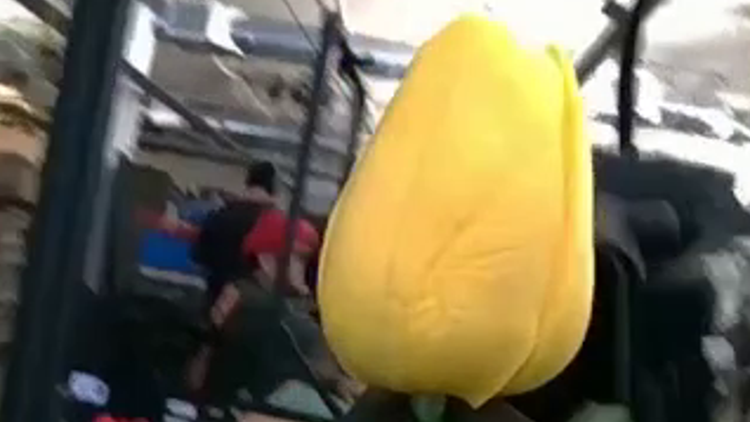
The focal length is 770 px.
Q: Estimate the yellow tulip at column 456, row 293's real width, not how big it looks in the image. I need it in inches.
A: 1.2 inches
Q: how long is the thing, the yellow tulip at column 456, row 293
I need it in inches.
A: 1.8 inches
